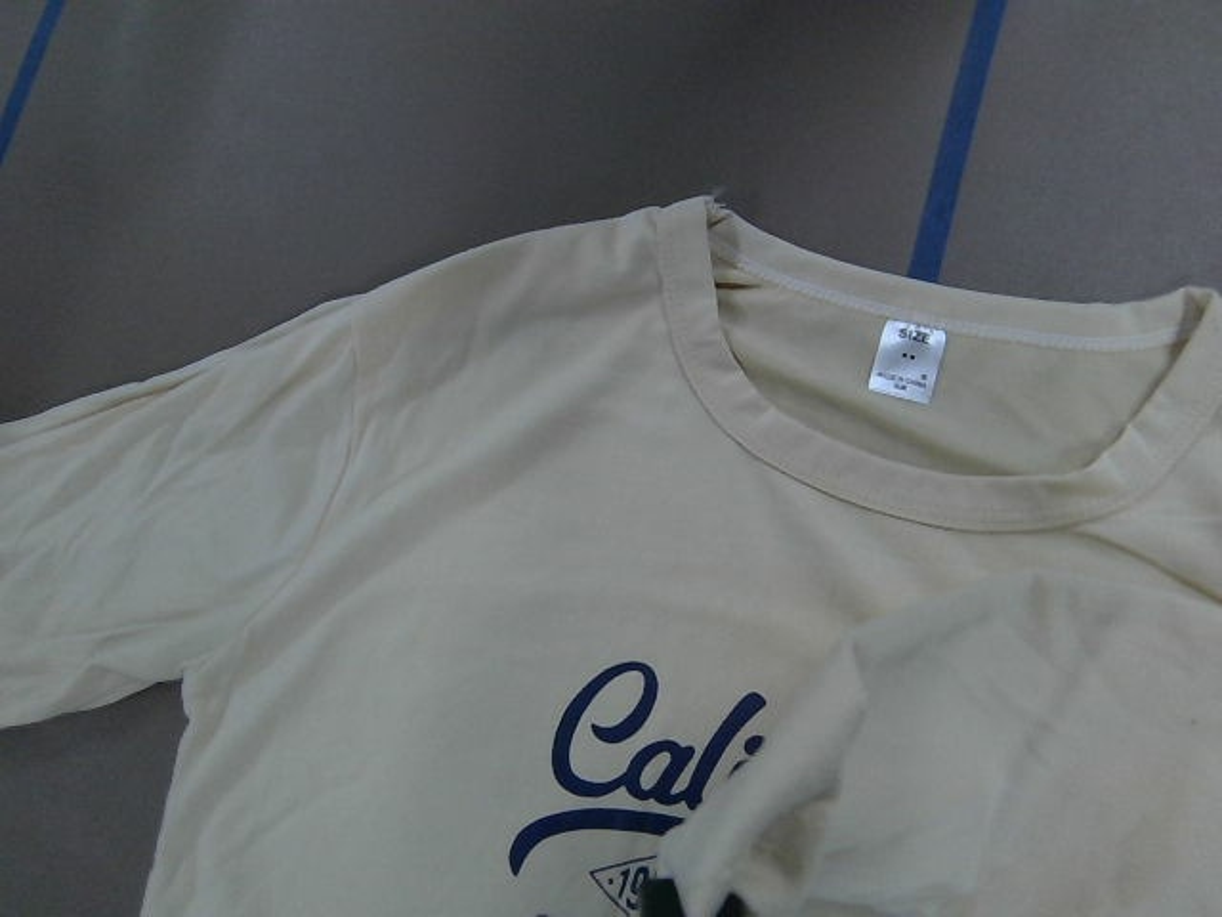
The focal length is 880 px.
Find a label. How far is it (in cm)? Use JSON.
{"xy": [905, 362], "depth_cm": 29.8}
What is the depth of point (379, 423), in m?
0.331
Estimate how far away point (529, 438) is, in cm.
31.9
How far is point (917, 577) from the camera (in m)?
0.284
